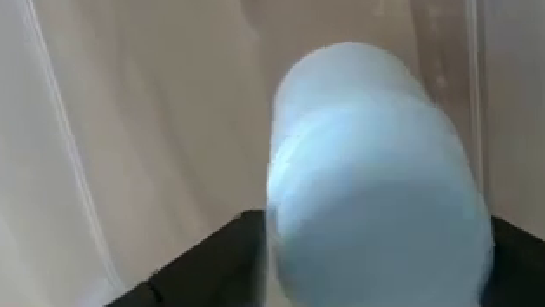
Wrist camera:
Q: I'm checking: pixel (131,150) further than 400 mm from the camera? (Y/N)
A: N
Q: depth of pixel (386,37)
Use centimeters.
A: 15.2 cm
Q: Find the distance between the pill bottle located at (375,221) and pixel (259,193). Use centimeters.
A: 8.6 cm
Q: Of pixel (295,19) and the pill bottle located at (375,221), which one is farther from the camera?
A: pixel (295,19)
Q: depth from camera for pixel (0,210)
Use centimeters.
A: 18.2 cm
